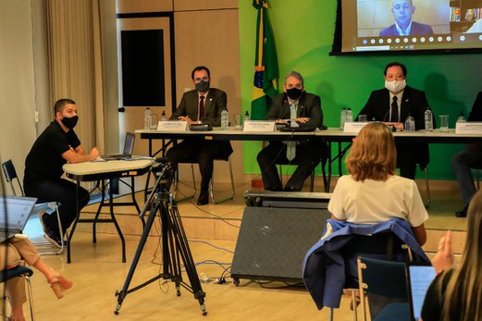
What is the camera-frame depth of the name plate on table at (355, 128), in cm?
709.0
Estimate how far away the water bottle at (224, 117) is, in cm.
788.3
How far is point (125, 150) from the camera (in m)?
7.266
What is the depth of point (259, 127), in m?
7.453
